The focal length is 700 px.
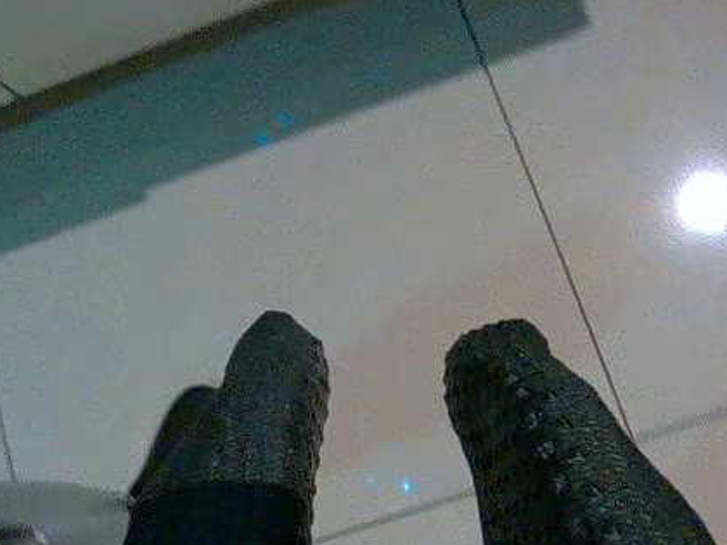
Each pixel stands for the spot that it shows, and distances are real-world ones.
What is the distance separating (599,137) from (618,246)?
0.348ft

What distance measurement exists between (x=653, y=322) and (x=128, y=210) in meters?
0.513

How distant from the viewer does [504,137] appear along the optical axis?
66.7 centimetres

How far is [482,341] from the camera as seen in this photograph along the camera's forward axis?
92mm

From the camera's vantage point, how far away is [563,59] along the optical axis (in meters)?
0.674

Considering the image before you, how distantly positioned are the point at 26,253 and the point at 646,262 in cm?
60.6

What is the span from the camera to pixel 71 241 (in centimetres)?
69.4

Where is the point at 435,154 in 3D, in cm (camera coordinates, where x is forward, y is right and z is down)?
(67.1, 6.8, -11.3)

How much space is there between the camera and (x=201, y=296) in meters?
0.667

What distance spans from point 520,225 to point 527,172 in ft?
0.174

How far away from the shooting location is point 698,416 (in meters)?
0.601

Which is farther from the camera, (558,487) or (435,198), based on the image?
(435,198)

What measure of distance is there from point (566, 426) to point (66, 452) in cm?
67.6

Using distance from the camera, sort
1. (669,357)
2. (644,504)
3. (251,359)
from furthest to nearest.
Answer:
(669,357) → (251,359) → (644,504)

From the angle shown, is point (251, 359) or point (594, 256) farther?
point (594, 256)

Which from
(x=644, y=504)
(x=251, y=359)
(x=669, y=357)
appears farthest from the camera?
(x=669, y=357)

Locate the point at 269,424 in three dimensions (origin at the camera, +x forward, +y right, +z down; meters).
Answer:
(0.071, -0.010, 0.016)

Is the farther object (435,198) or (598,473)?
(435,198)

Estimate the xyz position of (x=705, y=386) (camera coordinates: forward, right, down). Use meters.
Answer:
(0.605, 0.299, 0.101)

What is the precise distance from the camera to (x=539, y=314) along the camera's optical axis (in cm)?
63.1

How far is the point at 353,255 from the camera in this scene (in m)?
0.660

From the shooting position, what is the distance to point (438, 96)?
2.241 ft

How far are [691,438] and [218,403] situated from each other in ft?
2.026
